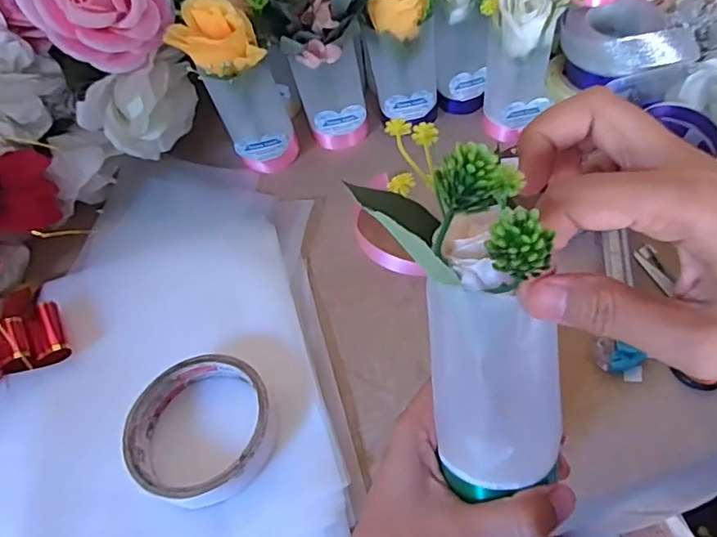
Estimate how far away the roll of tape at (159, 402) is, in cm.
34.1
